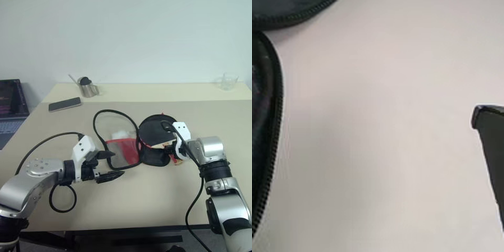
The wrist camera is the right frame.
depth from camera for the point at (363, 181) 17.1 cm
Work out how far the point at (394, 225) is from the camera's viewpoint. 16.4 cm
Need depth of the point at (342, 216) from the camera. 16.2 cm
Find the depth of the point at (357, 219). 16.3 cm
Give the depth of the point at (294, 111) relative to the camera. 18.0 cm
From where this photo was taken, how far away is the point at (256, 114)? 16.8 cm
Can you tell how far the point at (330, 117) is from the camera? 18.2 cm
